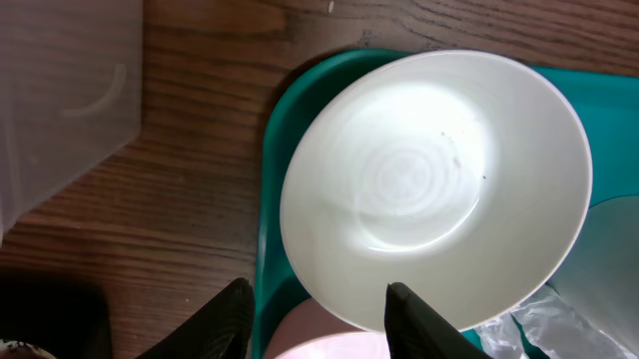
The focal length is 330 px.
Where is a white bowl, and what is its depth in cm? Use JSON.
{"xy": [435, 192], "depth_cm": 16.3}
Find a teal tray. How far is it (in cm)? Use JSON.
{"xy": [602, 95], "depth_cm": 16.1}
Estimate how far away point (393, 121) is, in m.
0.149
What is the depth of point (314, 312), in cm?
16.3
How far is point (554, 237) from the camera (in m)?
0.137
